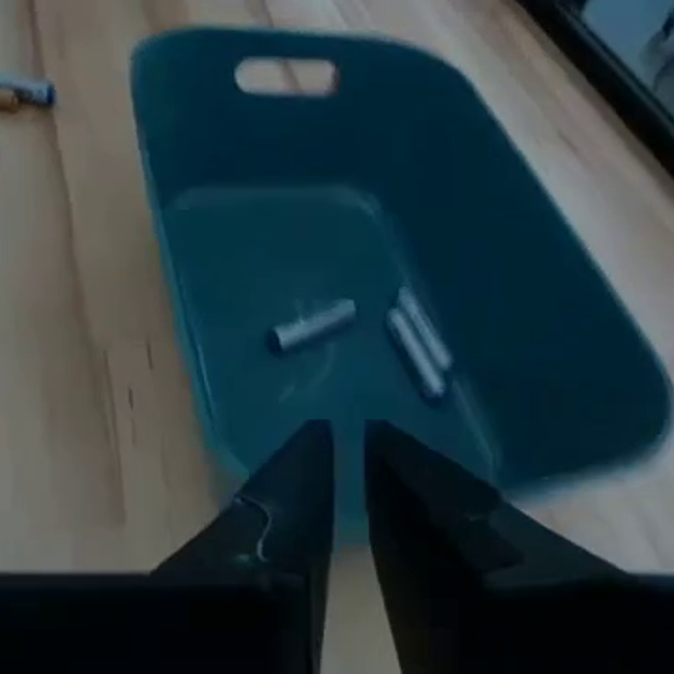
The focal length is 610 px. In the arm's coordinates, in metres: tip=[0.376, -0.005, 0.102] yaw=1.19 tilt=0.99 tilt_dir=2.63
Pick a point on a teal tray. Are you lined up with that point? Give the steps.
Teal tray: pixel (351, 193)
Where the gripper would land if it went straight down: (250, 593)
Offset right in the picture ≈ 0.044 m
Offset up in the picture ≈ 0.194 m
Picture right, in the arm's axes = (cos(yaw), sin(yaw)) = (cos(1.19), sin(1.19)) = (0.372, 0.928)
Picture up, in the arm's axes = (-sin(yaw), cos(yaw)) = (-0.928, 0.372)
Move = offset right · picture right + offset up · picture up = 0.044 · (0.372, 0.928) + 0.194 · (-0.928, 0.372) = (-0.164, 0.113) m
Target = tip + move = (0.376, -0.005) + (-0.164, 0.113) = (0.212, 0.108) m
Distance to move = √((-0.164)² + 0.113²) = 0.199 m
Lined up (within 0.02 m)? 0.199 ≥ 0.02, so no
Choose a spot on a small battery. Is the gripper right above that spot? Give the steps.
Small battery: pixel (289, 336)
Where the gripper would land if it went straight down: (250, 593)
Offset right in the picture ≈ 0.011 m
Offset up in the picture ≈ 0.098 m
Picture right, in the arm's axes = (cos(yaw), sin(yaw)) = (cos(1.19), sin(1.19)) = (0.372, 0.928)
Picture up, in the arm's axes = (-sin(yaw), cos(yaw)) = (-0.928, 0.372)
Move = offset right · picture right + offset up · picture up = 0.011 · (0.372, 0.928) + 0.098 · (-0.928, 0.372) = (-0.087, 0.047) m
Target = tip + move = (0.376, -0.005) + (-0.087, 0.047) = (0.289, 0.042) m
Distance to move = √((-0.087)² + 0.047²) = 0.099 m
Lined up (within 0.02 m)? 0.099 ≥ 0.02, so no
